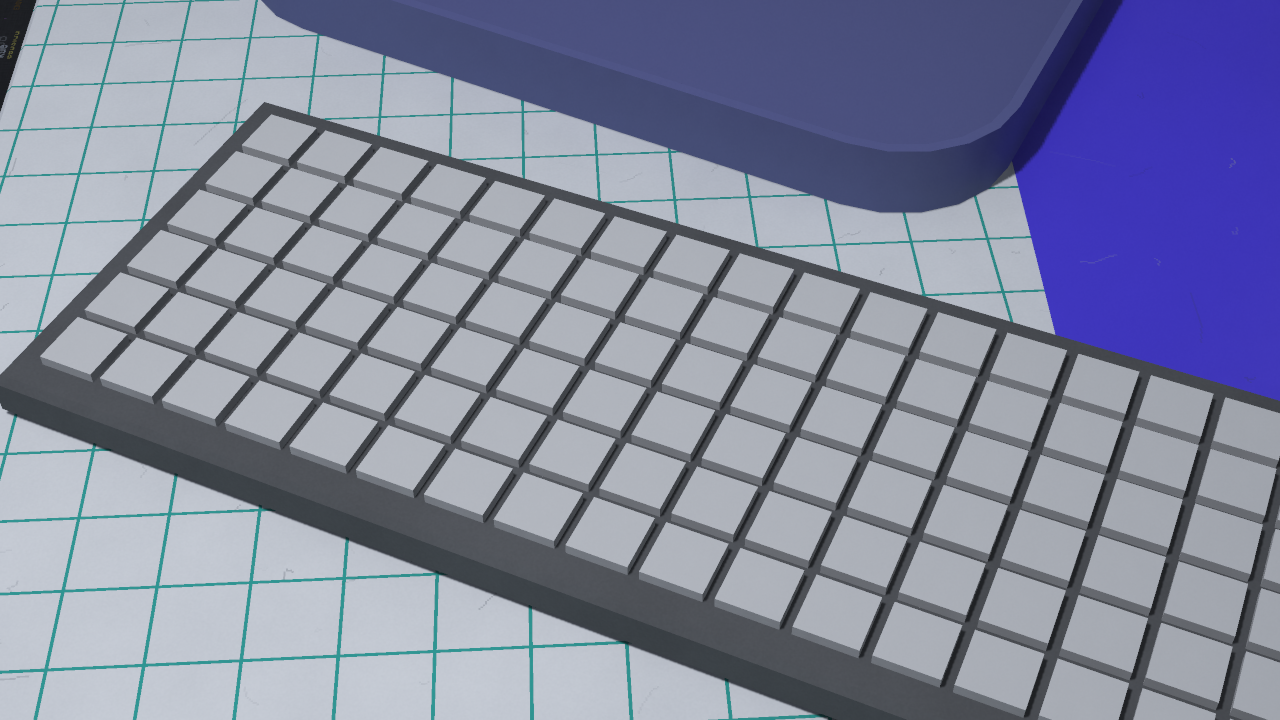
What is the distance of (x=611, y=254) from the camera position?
1.557 ft

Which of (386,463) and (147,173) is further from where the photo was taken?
(147,173)

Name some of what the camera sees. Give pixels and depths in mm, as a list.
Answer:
- keyboard (685,438): 428 mm

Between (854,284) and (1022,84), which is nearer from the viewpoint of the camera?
(854,284)

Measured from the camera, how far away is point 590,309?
0.46 meters

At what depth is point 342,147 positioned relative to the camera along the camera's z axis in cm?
50.7

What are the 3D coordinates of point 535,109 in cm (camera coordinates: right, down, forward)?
(-3.3, -8.0, 54.7)

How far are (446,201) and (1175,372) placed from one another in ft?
0.67

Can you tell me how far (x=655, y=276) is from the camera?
471 mm

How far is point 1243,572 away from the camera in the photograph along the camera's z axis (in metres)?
0.40

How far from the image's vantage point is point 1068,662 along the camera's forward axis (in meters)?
0.38

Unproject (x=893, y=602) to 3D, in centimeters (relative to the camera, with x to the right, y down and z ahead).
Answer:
(5.9, 5.6, 39.7)

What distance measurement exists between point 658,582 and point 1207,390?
0.15m

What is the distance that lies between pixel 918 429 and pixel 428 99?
0.21m

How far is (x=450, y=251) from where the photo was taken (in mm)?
475

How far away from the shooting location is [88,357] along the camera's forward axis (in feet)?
1.47

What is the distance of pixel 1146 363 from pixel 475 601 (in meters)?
0.18

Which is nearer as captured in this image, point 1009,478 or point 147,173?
point 1009,478
